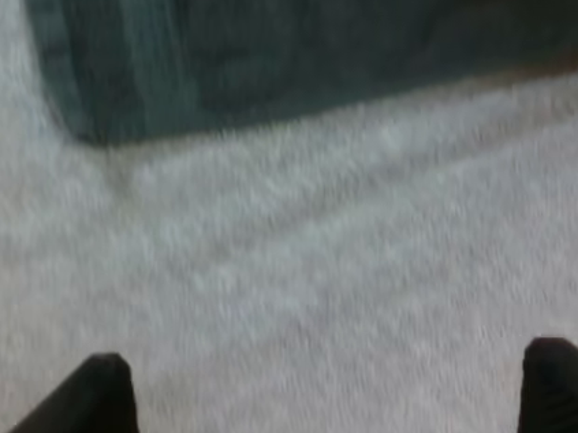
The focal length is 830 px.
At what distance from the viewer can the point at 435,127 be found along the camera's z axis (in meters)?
0.386

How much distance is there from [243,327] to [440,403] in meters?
0.090

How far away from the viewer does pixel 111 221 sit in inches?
14.22

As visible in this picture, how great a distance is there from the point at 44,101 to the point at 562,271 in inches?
9.60

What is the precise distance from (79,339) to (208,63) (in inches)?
5.34

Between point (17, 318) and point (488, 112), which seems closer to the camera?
point (17, 318)

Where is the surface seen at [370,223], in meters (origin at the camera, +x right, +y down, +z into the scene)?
(0.037, 0.003, 0.373)

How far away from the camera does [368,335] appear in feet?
1.185

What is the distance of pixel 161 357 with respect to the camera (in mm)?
350

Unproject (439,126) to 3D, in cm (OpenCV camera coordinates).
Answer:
(7.0, -4.2, 38.6)

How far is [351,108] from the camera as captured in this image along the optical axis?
15.12 inches

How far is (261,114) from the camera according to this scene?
14.94 inches

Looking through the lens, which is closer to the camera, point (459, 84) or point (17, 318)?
point (17, 318)

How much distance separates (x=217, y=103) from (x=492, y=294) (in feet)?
0.494

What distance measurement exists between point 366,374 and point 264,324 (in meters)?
0.049

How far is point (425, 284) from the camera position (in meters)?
0.369

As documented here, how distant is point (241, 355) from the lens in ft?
1.161

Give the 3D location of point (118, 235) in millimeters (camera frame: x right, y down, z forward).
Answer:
(-74, 8, 360)

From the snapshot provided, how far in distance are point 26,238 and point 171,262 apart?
6.2cm

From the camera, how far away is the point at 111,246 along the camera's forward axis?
35.9cm
